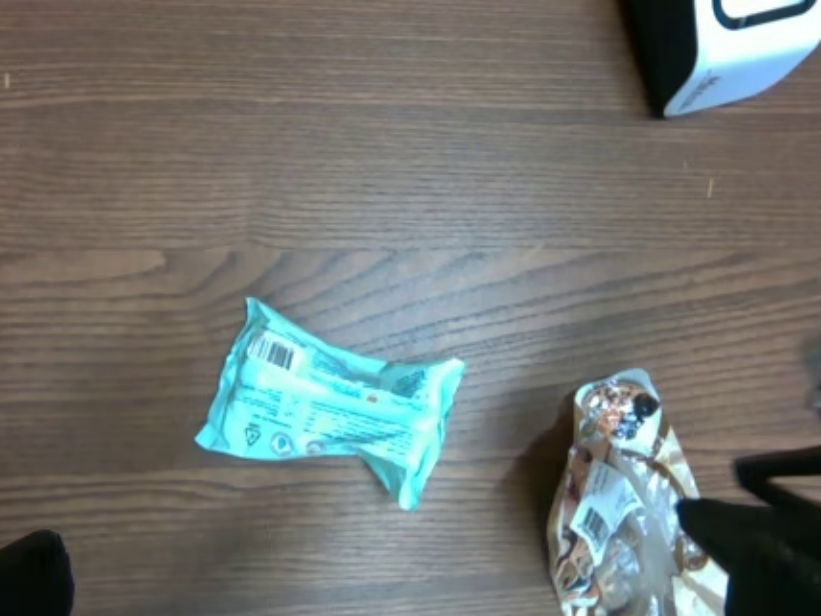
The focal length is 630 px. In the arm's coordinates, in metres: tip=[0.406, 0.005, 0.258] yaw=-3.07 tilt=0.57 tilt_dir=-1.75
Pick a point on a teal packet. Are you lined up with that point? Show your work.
Teal packet: pixel (313, 400)
Where the gripper would land: (315, 454)
Error right in the picture ≈ -0.002 m
Error up in the picture ≈ 0.028 m
Picture right, in the arm's axes = (cos(yaw), sin(yaw)) = (cos(-3.07), sin(-3.07)) = (-0.997, -0.072)
Picture up, in the arm's axes = (-sin(yaw), cos(yaw)) = (0.072, -0.997)
Move = error right · picture right + error up · picture up = -0.002 · (-0.997, -0.072) + 0.028 · (0.072, -0.997) = (0.004, -0.028) m
Goal = tip + move = (0.406, 0.005) + (0.004, -0.028) = (0.410, -0.023) m
Distance to move = √(0.004² + (-0.028)²) = 0.028 m
Lined up (within 0.02 m)? 0.028 ≥ 0.02, so no
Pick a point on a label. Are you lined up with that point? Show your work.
Label: pixel (610, 499)
Where the gripper would land: (315, 454)
Error right in the picture ≈ 0.162 m
Error up in the picture ≈ -0.026 m
Picture right, in the arm's axes = (cos(yaw), sin(yaw)) = (cos(-3.07), sin(-3.07)) = (-0.997, -0.072)
Picture up, in the arm's axes = (-sin(yaw), cos(yaw)) = (0.072, -0.997)
Move = error right · picture right + error up · picture up = 0.162 · (-0.997, -0.072) + (-0.026) · (0.072, -0.997) = (-0.163, 0.014) m
Goal = tip + move = (0.406, 0.005) + (-0.163, 0.014) = (0.243, 0.019) m
Distance to move = √((-0.163)² + 0.014²) = 0.164 m
Lined up (within 0.02 m)? 0.164 ≥ 0.02, so no
